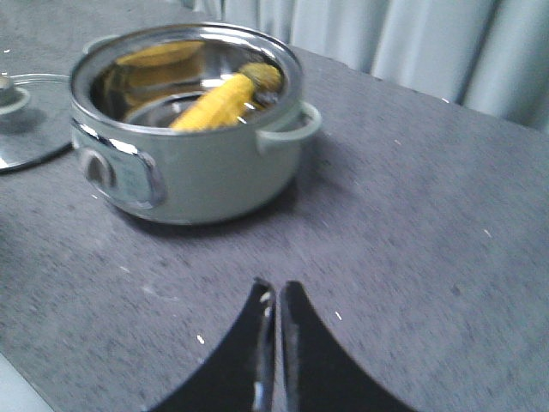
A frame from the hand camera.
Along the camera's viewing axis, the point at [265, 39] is 493 mm out.
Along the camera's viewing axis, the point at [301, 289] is 107 mm out.
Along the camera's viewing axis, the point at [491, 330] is 376 mm out.
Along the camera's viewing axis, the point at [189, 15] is 889 mm out.
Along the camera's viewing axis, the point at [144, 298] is 389 mm out.
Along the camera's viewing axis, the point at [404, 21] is 643 mm out.
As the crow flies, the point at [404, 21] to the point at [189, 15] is 466 mm.
